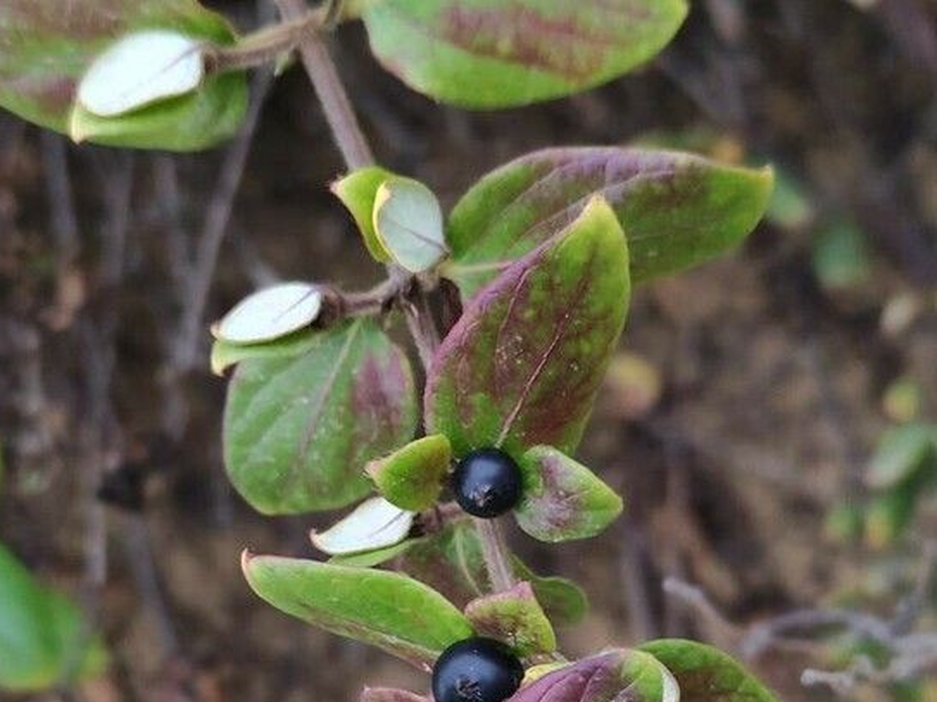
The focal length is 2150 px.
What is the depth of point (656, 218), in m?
0.19
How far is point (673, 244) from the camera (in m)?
0.19
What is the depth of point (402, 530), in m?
0.18
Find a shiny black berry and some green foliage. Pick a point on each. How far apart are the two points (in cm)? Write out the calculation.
Shiny black berry: at (475, 678), depth ≈ 16.4 cm
Green foliage: at (634, 188), depth ≈ 18.5 cm
Gap across the image ≈ 4.3 cm
Depth gap = 18.5 - 16.4 = 2.1 cm
Total distance = √(gap across the image² + depth gap²) = √(4.3² + 2.1²) = 4.8 cm
